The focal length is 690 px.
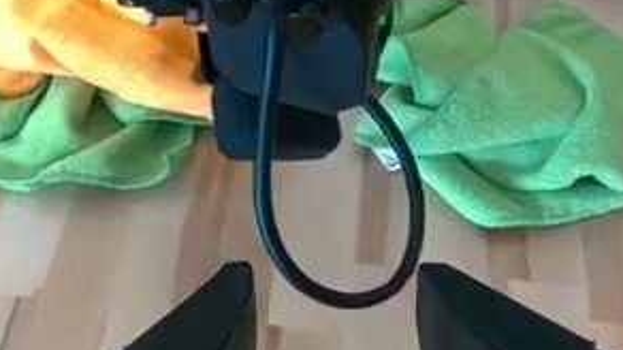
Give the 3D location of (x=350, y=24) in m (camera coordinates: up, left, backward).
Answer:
(0.046, -0.012, -0.214)

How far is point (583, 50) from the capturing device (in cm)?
48.1

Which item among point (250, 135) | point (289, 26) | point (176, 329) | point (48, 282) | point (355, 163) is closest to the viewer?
point (176, 329)

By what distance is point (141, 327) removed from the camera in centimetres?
38.1

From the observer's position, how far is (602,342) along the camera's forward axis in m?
0.378

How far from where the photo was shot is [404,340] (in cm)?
37.8

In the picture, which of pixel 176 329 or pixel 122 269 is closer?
pixel 176 329

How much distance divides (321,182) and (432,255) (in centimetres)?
8.2

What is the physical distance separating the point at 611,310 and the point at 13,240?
34.8 cm

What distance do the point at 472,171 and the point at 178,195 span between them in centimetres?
18.1

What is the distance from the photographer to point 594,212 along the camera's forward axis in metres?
0.414

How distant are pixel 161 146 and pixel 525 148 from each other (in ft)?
0.734

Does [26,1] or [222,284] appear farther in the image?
[26,1]

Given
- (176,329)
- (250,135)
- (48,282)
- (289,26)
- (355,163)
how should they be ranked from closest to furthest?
1. (176,329)
2. (289,26)
3. (250,135)
4. (48,282)
5. (355,163)

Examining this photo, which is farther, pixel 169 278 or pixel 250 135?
pixel 169 278

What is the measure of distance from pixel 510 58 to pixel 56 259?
30.4 cm

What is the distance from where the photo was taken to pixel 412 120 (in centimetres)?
42.0

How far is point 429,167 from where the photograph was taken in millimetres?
425

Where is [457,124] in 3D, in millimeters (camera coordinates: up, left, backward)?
(29, -84, -408)

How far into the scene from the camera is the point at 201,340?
77 mm

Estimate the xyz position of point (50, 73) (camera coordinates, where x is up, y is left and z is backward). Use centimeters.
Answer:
(6.9, 17.9, -46.3)

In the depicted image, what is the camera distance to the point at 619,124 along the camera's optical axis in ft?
1.350
